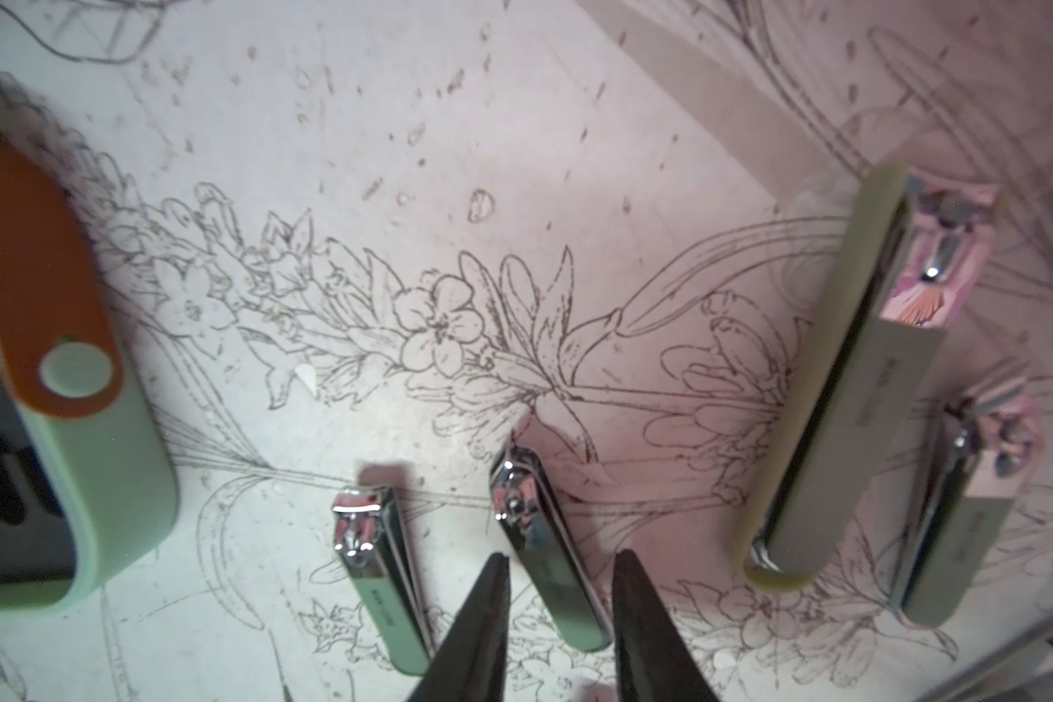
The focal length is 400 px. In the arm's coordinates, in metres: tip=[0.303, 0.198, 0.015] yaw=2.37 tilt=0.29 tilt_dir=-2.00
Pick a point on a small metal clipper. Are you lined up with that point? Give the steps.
Small metal clipper: pixel (537, 537)
Going straight down, the gripper lands at: (563, 576)
Offset right in the image ≈ -0.005 m
Offset up in the image ≈ 0.012 m
Image right, in the arm's axes = (cos(yaw), sin(yaw)) = (cos(2.37), sin(2.37)) = (-0.717, 0.697)
Image up, in the arm's axes = (-sin(yaw), cos(yaw)) = (-0.697, -0.717)
Move = offset right × image right + offset up × image up = -0.005 × (-0.717, 0.697) + 0.012 × (-0.697, -0.717) = (-0.005, -0.012) m
Target = tip + move = (0.303, 0.198) + (-0.005, -0.012) = (0.298, 0.186) m
Distance to move = √((-0.005)² + (-0.012)²) = 0.013 m
Lined up (within 0.02 m)? 0.013 < 0.02, so yes
